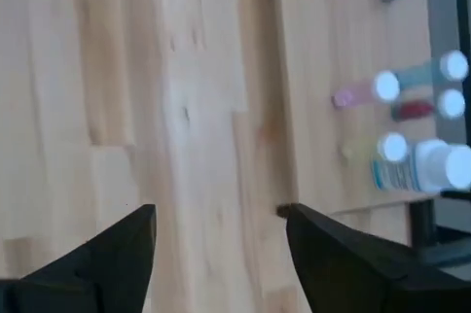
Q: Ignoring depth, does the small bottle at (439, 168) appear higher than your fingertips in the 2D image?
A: yes
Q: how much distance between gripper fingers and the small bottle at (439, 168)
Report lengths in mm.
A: 270
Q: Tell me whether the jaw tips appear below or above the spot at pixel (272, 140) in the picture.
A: below
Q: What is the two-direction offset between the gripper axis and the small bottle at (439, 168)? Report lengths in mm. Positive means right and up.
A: 208, -46
